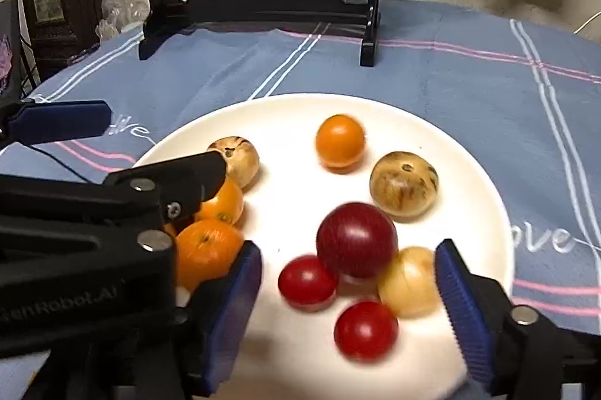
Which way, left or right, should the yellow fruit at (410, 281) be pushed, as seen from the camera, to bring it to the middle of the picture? Left.
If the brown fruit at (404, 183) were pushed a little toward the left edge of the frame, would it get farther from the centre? No.
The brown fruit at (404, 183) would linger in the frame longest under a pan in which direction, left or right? Right.
